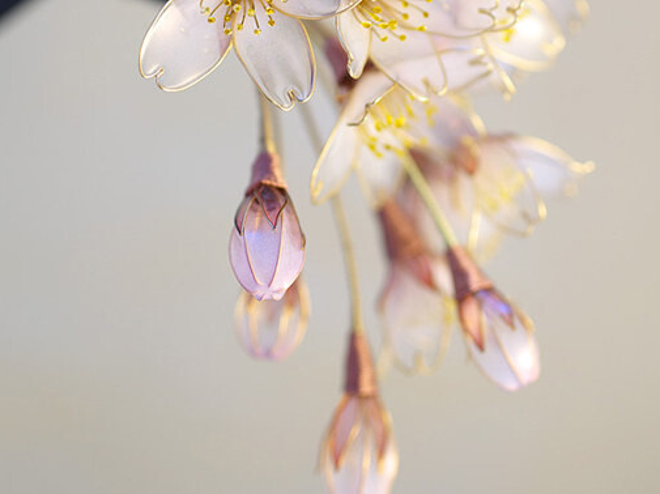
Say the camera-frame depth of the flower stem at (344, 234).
18.7 cm
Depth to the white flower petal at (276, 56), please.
15.9 cm
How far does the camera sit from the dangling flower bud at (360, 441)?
18.1 cm
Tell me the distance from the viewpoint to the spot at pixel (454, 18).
16.7 cm
